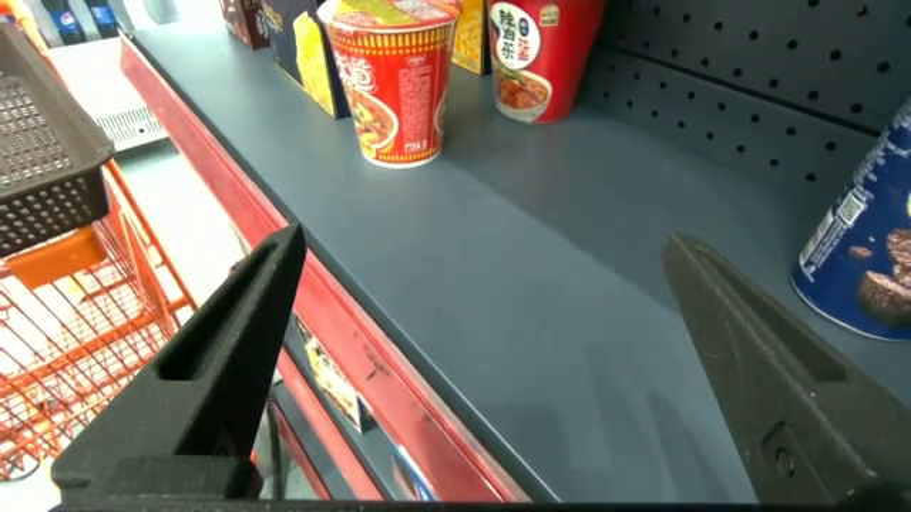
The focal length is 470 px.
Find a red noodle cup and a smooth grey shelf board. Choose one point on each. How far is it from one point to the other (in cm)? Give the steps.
Red noodle cup: pixel (543, 29), depth ~ 36.6 cm
Smooth grey shelf board: pixel (488, 248), depth ~ 30.1 cm
Difference across the image ~ 18.0 cm
Depth difference = 36.6 - 30.1 = 6.5 cm
Straight-line distance = sqrt(difference across the image**2 + depth difference**2) = sqrt(18.0**2 + 6.5**2) = 19.1 cm
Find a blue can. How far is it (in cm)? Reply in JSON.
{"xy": [851, 270], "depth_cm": 23.9}
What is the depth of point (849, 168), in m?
0.320
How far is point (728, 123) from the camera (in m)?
0.365
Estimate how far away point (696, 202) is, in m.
0.332
